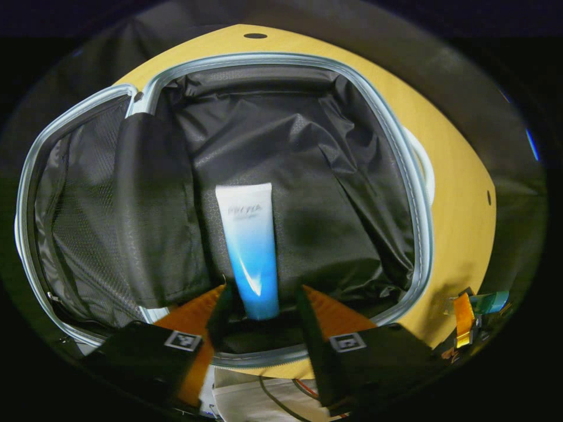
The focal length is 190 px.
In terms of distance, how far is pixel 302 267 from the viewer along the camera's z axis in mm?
174

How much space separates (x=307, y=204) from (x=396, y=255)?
4.38 inches

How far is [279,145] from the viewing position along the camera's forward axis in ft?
0.59

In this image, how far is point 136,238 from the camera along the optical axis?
0.286ft

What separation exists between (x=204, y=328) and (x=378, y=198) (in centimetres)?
18.9

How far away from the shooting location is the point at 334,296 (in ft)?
0.57

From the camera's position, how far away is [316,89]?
0.625 ft

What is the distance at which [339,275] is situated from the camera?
0.585ft

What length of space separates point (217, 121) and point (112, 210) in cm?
14.5

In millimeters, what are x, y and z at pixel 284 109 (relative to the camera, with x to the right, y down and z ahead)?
(6, -132, 186)

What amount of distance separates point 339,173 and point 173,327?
204 millimetres

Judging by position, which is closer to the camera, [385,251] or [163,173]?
[163,173]

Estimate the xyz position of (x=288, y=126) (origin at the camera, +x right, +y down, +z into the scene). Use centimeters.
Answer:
(0.9, -10.3, 18.3)

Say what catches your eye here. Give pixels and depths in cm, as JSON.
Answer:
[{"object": "open suitcase", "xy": [406, 176], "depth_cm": 14.5}, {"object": "white-and-blue tube", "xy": [248, 245], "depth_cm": 13.7}]

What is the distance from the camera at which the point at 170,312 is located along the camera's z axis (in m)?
0.09

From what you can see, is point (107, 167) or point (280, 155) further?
point (280, 155)

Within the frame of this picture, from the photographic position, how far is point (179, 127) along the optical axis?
0.16 metres
